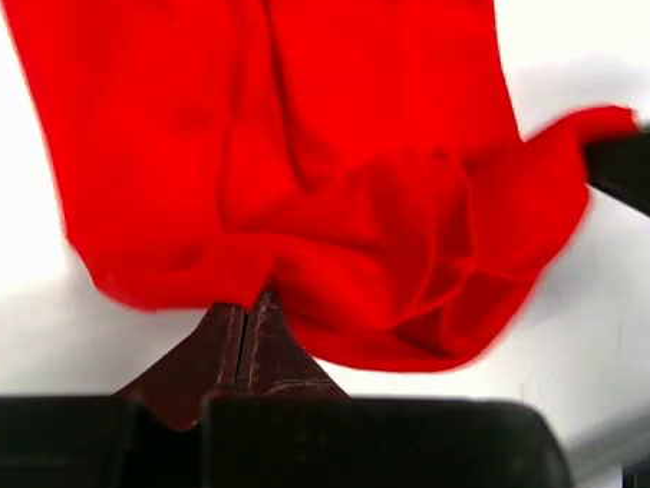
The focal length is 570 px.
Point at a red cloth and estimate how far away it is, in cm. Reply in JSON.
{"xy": [269, 105], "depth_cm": 23.9}
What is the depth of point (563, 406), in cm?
33.1
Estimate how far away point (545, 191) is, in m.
0.207
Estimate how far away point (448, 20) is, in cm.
26.0
